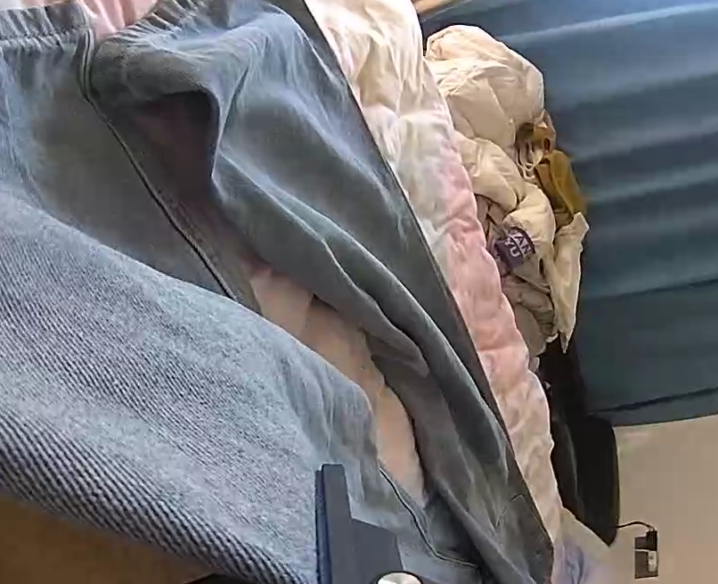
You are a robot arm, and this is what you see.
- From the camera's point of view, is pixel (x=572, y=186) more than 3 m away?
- no
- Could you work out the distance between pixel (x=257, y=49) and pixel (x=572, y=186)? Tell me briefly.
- About 1.28 m.
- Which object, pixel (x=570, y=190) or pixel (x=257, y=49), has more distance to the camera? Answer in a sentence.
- Pixel (x=570, y=190) is the more distant one.
